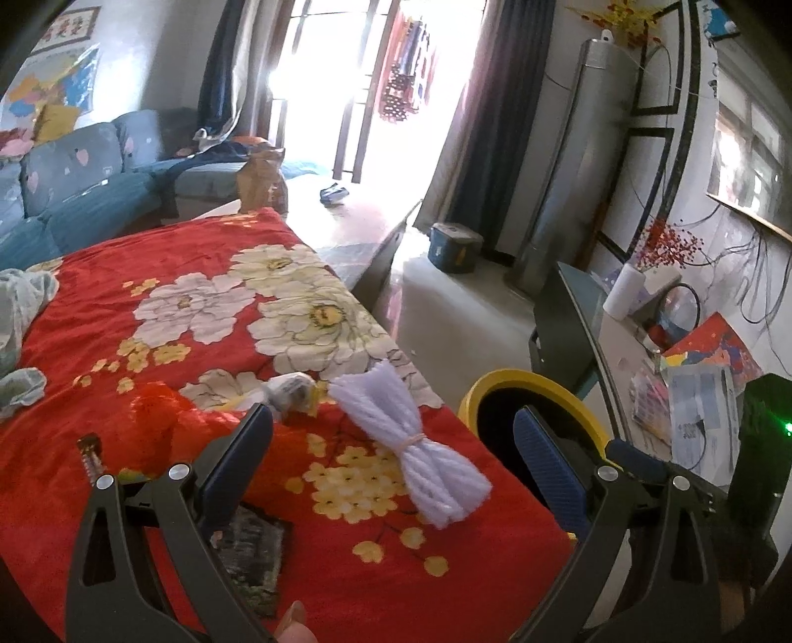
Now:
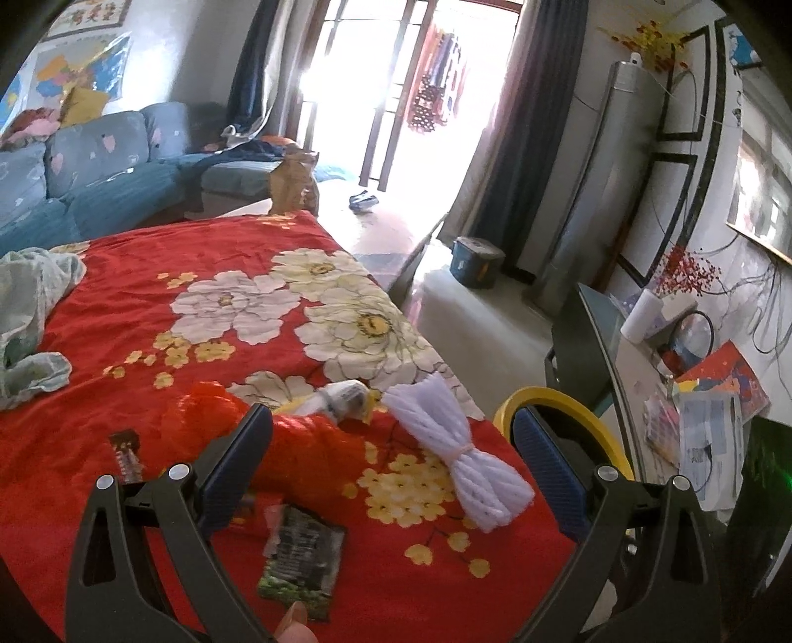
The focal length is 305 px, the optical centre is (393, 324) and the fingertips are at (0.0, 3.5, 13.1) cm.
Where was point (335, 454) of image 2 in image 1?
[275, 448]
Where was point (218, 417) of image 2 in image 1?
[161, 416]
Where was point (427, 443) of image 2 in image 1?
[375, 434]
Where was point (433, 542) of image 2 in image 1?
[384, 538]
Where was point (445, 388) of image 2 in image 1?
[394, 376]
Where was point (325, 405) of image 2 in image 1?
[266, 399]
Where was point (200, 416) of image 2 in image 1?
[147, 416]
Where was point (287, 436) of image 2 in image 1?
[224, 432]
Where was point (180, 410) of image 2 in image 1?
[132, 412]
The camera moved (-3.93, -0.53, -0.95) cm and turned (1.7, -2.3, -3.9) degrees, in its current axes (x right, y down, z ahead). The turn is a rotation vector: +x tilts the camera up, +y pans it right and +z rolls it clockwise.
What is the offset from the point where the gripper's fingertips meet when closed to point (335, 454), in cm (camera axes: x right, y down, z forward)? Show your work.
Match in image 1: (275, 448)
Lens distortion: too large to triangulate
Depth ≈ 18.9 cm
Right of the camera ≈ -3.9 cm
Down from the camera ≈ 8.8 cm
From the fingertips = (right, down, depth) - fingertips = (-3.9, 8.8, 18.9) - (0.0, 3.5, 13.1) = (-3.9, 5.3, 5.8) cm
Between the fingers? no
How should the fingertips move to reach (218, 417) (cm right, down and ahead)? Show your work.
Match in image 1: (161, 416)
Lens distortion: too large to triangulate
Depth ≈ 17.1 cm
Right of the camera ≈ -11.6 cm
Down from the camera ≈ 6.2 cm
From the fingertips = (right, down, depth) - fingertips = (-11.6, 6.2, 17.1) - (0.0, 3.5, 13.1) = (-11.6, 2.7, 4.0) cm
Between the fingers? no
